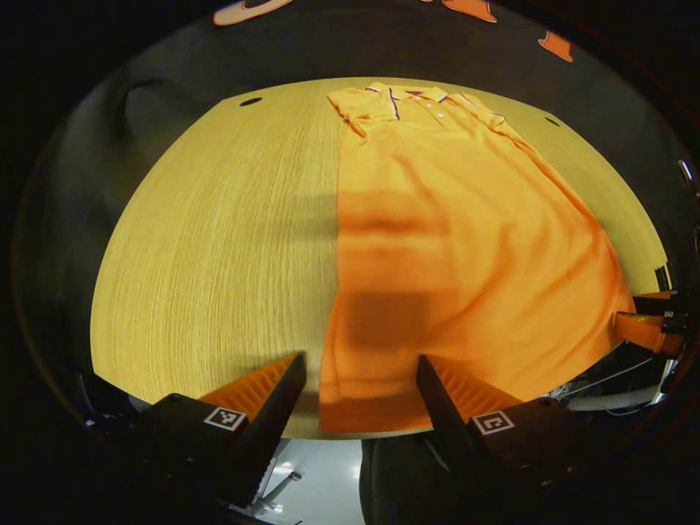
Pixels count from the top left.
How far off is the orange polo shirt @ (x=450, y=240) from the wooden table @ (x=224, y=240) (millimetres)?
About 186 mm
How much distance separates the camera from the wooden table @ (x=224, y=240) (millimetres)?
About 181 mm
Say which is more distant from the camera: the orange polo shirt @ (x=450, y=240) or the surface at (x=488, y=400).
The orange polo shirt @ (x=450, y=240)
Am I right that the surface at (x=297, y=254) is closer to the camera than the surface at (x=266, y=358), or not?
No
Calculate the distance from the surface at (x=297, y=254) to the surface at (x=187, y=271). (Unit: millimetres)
About 104 mm
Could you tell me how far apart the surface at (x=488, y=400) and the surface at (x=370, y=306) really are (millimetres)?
About 97 mm
